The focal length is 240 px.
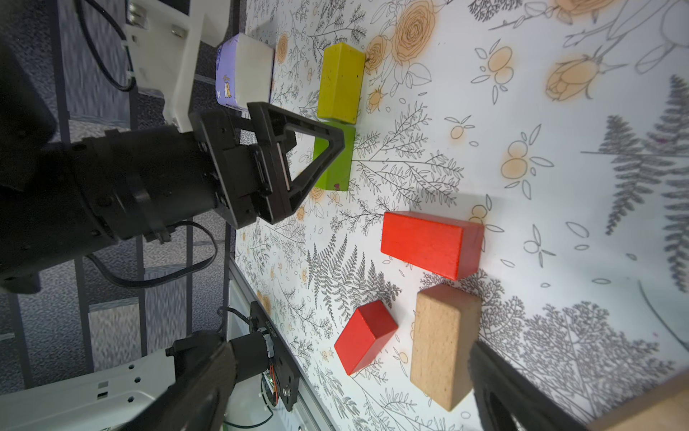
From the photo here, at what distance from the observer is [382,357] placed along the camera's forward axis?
222 mm

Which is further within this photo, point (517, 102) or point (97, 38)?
point (97, 38)

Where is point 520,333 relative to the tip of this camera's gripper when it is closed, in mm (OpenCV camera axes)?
(98, 11, 42)

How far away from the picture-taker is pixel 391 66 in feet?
0.675

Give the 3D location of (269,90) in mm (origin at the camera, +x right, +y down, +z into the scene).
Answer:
(-131, -198, 405)

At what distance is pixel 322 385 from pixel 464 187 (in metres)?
0.278

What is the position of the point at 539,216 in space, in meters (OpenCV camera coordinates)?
(0.103, 0.000, 0.130)

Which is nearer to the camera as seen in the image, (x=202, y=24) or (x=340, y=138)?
(x=202, y=24)

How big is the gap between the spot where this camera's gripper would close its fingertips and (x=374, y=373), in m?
0.164

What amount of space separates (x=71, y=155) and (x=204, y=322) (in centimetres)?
65.4

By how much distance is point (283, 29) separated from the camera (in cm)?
36.5

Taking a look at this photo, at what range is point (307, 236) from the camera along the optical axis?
320 millimetres

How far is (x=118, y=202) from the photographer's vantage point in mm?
126

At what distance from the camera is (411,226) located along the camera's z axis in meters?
0.159

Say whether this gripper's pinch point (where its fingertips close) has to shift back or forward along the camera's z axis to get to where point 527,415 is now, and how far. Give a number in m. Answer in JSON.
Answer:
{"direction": "back", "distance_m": 0.031}

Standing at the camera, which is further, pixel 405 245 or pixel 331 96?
pixel 331 96

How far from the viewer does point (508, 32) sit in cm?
13.9

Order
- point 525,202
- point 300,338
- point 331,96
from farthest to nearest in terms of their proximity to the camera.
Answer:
point 300,338 → point 331,96 → point 525,202

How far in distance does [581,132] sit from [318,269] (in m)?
0.258

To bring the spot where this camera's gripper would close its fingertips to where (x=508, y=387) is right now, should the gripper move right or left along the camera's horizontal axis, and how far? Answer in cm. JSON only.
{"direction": "right", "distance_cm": 4.7}

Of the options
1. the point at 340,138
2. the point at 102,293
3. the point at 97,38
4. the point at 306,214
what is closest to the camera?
the point at 340,138

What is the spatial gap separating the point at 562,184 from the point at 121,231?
0.767ft

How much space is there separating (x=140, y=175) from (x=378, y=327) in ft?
0.611

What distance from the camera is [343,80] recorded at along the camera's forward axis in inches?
8.75

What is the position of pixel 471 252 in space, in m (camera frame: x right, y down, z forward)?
(0.073, 0.019, 0.143)

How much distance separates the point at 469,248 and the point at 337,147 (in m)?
0.116

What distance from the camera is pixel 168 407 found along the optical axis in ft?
0.207
